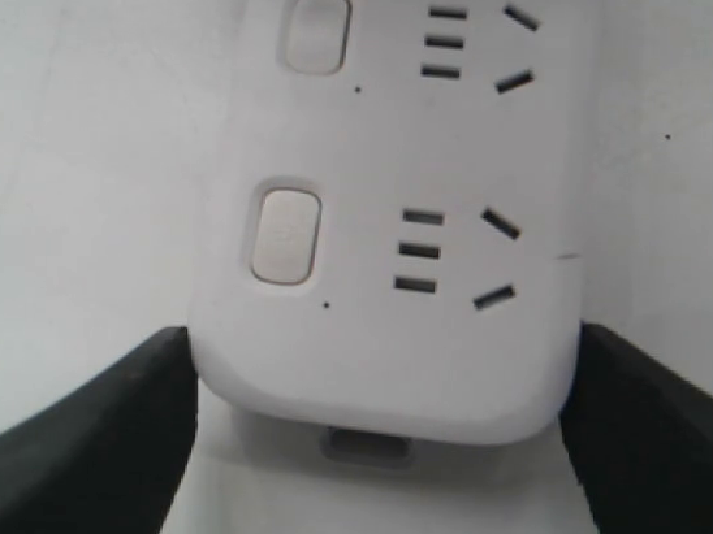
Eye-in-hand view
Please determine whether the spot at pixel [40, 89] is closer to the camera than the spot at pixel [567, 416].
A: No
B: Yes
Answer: A: No
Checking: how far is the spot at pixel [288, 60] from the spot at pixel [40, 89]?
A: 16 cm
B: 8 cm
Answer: B: 8 cm
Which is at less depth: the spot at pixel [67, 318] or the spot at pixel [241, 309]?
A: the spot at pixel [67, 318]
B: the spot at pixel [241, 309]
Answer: B: the spot at pixel [241, 309]
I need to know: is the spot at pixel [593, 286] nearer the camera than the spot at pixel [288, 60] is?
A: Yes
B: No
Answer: B: No
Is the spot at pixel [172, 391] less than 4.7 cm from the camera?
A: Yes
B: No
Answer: B: No
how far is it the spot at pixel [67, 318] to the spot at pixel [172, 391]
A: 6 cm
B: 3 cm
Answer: A: 6 cm
